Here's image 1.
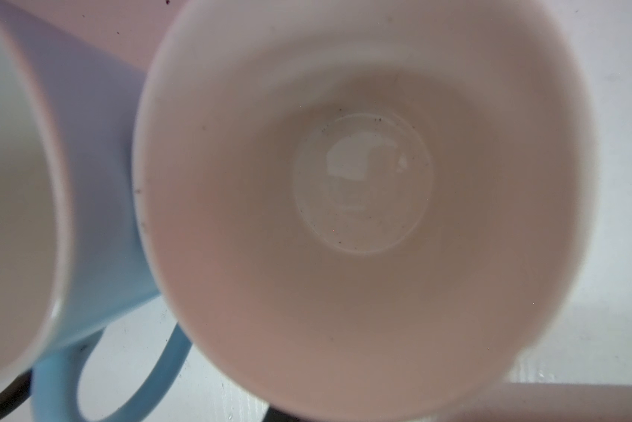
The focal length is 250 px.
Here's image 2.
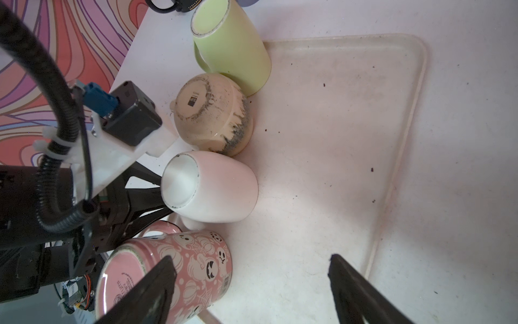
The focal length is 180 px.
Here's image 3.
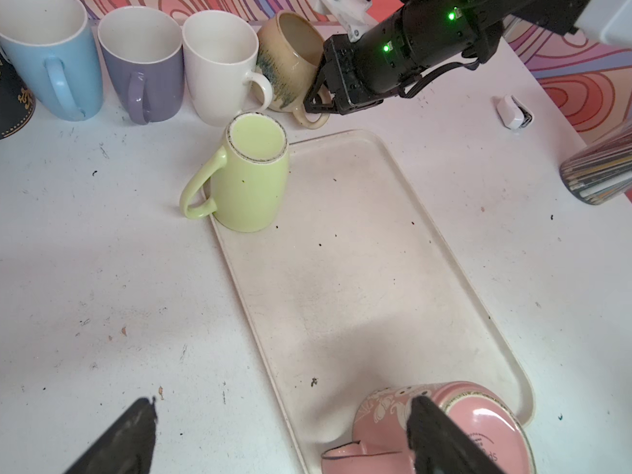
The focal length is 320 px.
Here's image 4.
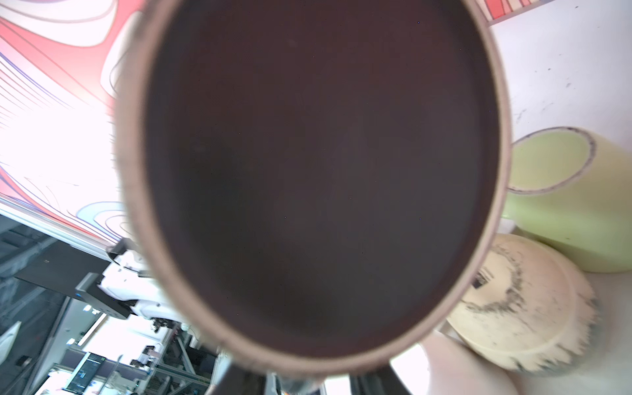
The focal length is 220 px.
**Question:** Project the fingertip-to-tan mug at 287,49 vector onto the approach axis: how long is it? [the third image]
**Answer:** around 35.8 centimeters

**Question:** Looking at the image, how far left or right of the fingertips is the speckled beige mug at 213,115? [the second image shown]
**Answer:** 3.8 centimeters to the left

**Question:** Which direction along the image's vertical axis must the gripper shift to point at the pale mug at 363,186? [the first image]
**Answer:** up

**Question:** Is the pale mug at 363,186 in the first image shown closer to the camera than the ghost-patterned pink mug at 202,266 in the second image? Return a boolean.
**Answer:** true

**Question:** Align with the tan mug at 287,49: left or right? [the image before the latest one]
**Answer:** right

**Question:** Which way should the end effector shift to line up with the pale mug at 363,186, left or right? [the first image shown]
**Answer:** right

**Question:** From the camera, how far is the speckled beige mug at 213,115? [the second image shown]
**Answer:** around 20.6 centimeters

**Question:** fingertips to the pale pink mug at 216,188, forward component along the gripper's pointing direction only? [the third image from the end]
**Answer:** around 9.3 centimeters

